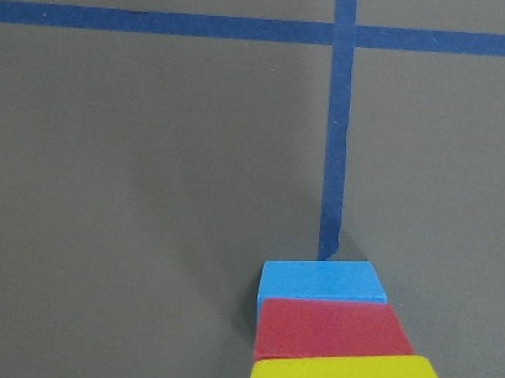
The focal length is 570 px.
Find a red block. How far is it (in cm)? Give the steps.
Position in the image: (297, 329)
Endpoints: (258, 329), (399, 324)
Size in the image = √((399 - 258)² + (329 - 324)²) = 141 px
Actual size ≈ 4.8 cm
Distance = focal length × actual size / size in the image = 570 × 4.8 / 141 = 19.4 cm
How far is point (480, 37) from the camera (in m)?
0.263
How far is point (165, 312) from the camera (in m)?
0.268
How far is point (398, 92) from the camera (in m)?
0.264
